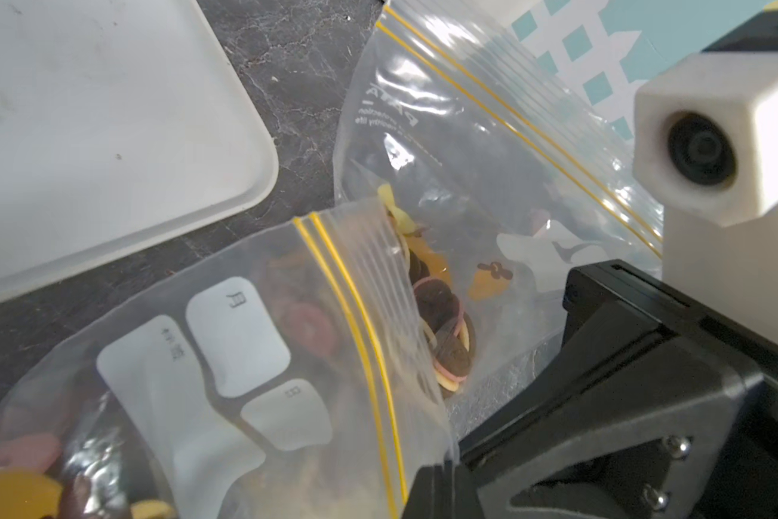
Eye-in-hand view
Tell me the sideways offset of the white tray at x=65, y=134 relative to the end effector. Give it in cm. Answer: 16.7 centimetres left
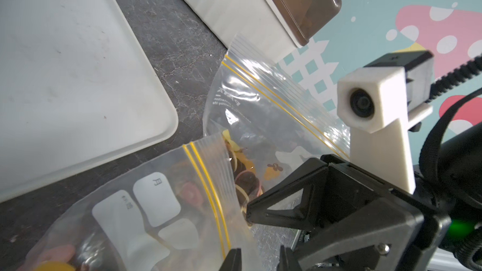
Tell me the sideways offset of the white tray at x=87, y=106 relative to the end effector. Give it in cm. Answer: 17.3 centimetres left
